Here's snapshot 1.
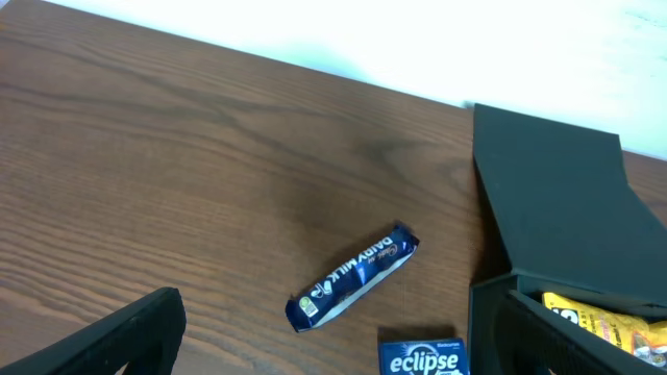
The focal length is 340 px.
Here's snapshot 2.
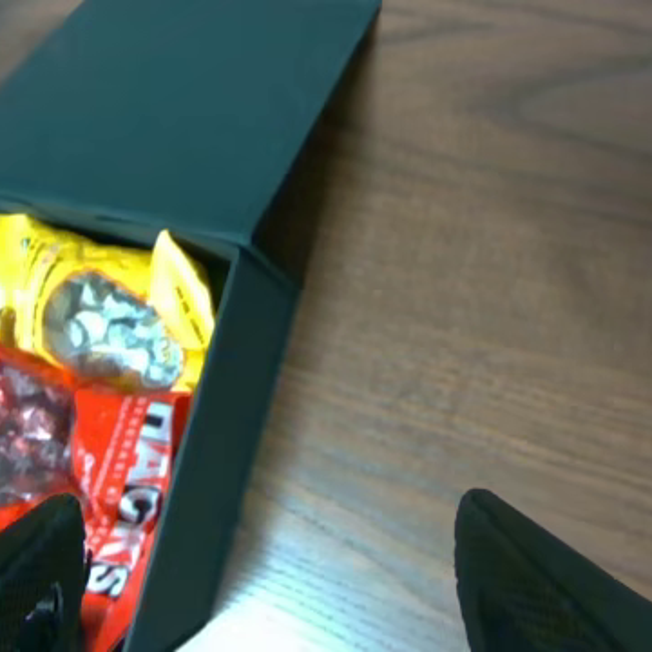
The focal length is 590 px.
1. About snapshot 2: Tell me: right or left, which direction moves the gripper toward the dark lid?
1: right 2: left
2
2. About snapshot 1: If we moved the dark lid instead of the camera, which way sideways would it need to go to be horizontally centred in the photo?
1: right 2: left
2
